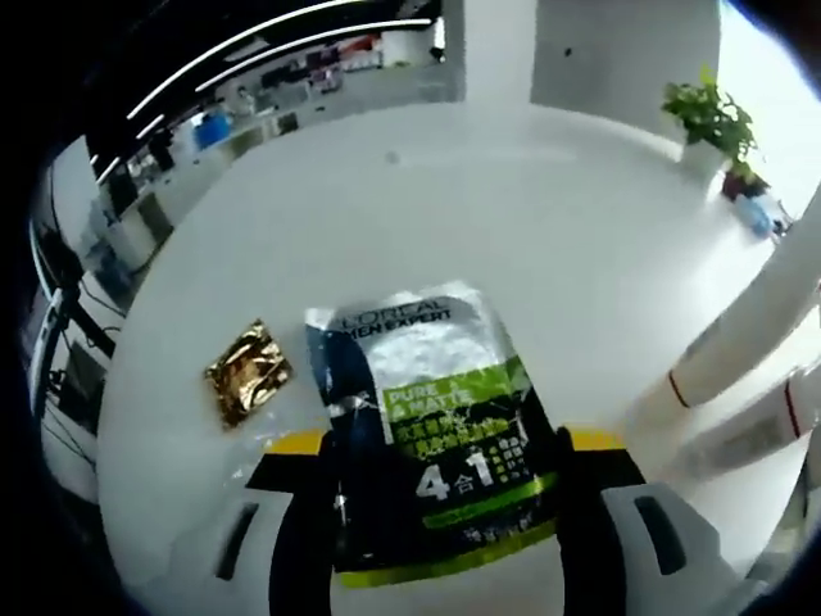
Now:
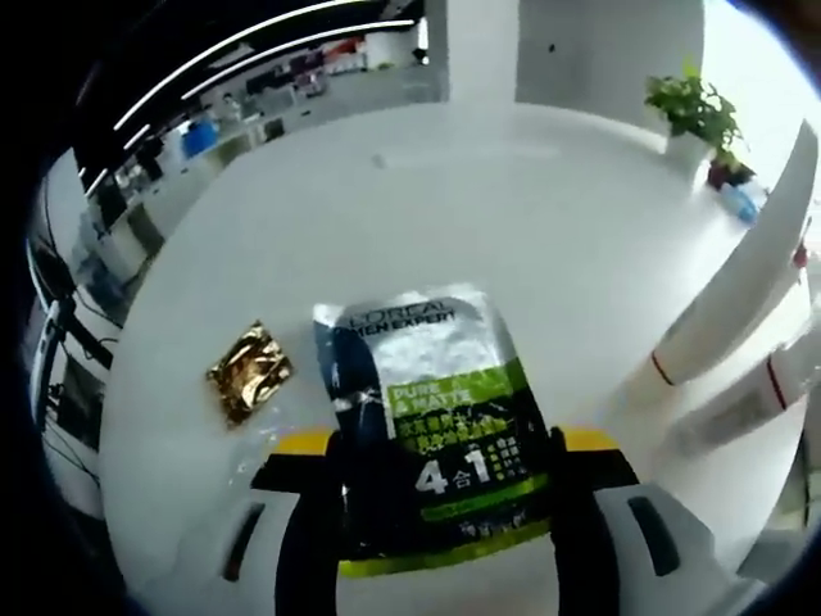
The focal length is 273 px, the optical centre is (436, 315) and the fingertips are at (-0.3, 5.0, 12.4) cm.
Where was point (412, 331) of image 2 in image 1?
[406, 332]
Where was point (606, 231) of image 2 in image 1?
[620, 239]
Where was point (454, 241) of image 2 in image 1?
[462, 242]
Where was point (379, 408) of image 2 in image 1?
[374, 413]
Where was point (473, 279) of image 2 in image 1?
[480, 281]
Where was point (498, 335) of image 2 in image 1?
[496, 333]
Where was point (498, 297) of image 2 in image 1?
[501, 300]
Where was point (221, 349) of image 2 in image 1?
[220, 348]
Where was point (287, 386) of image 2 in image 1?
[285, 390]
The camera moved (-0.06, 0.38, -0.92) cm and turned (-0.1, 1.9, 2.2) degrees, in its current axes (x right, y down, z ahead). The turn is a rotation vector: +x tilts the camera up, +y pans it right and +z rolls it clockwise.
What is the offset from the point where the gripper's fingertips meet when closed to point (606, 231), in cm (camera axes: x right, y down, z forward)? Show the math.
Same point in image 1: (620, 239)
Lens distortion: too large to triangulate
Estimated depth ≈ 22.6 cm
Right of the camera ≈ 17.1 cm
Down from the camera ≈ -8.5 cm
Offset = (right, down, depth) - fingertips = (17.1, -8.5, 22.6) - (-0.3, 5.0, 12.4) = (17.4, -13.5, 10.2) cm
Is that point where the fingertips would close? no
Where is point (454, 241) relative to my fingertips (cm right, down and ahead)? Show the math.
Same point in image 1: (462, 242)
Lens distortion: small
With the camera's turn undone = (462, 242) rotated by (0.1, -1.9, -2.2) degrees = (450, 241)
Disparity in x = 450 - 454 = -4 px, too small to triangulate
Estimated depth ≈ 21.5 cm
Right of the camera ≈ 1.5 cm
Down from the camera ≈ -6.0 cm
Offset = (right, down, depth) - fingertips = (1.5, -6.0, 21.5) - (-0.3, 5.0, 12.4) = (1.8, -11.0, 9.1) cm
Is that point where the fingertips would close? no
